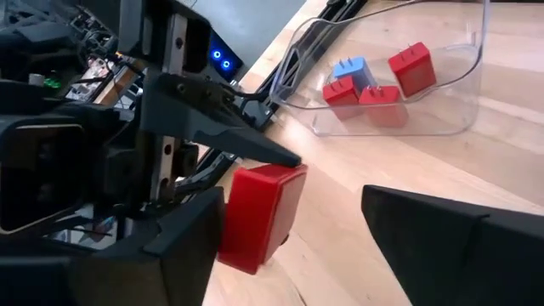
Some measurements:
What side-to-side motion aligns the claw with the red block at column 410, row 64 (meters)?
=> right: 0.165
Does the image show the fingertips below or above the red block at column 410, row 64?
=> below
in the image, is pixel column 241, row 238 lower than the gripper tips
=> yes
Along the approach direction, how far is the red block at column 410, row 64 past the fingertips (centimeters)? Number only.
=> 26.9
